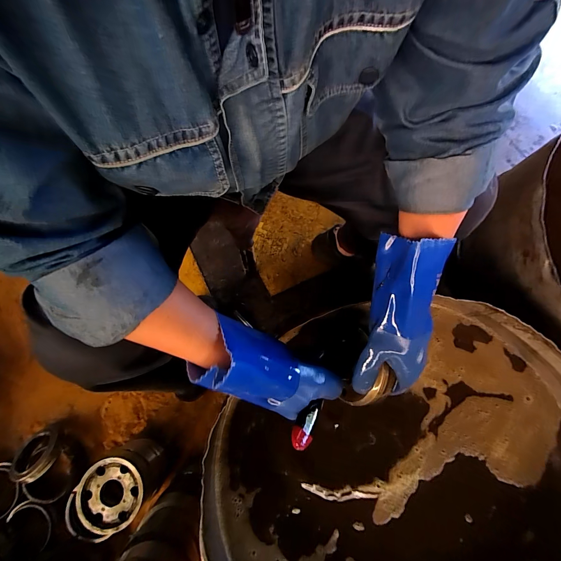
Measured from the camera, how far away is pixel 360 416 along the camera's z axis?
43.7 centimetres

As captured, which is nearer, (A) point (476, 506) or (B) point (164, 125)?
(B) point (164, 125)

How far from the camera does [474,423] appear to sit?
0.432 meters

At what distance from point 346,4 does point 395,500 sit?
1.848ft

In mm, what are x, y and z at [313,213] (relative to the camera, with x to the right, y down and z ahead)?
(95, -195, 815)

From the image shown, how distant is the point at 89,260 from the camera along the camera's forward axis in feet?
0.699

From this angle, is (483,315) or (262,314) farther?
(262,314)

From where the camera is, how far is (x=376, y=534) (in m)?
0.397

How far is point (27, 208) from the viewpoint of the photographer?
0.538ft

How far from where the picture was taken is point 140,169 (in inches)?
7.66

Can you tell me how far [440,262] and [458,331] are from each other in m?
0.212

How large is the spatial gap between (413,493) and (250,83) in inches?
21.32

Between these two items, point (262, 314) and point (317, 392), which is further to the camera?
point (262, 314)

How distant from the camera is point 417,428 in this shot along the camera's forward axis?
1.418ft

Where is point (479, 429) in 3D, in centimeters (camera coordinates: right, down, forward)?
(30.0, 22.5, 43.0)

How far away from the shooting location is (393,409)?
0.437 m

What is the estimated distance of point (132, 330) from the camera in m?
0.241

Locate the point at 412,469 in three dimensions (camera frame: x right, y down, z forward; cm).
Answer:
(19.4, 27.9, 41.4)

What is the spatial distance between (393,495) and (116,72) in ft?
1.832

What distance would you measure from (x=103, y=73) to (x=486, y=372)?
57.5 centimetres

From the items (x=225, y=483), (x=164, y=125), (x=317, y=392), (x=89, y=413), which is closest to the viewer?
(x=164, y=125)

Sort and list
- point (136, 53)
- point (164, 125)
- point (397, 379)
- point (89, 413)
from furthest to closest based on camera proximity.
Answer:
point (89, 413) → point (397, 379) → point (164, 125) → point (136, 53)

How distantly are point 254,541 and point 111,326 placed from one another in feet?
1.248
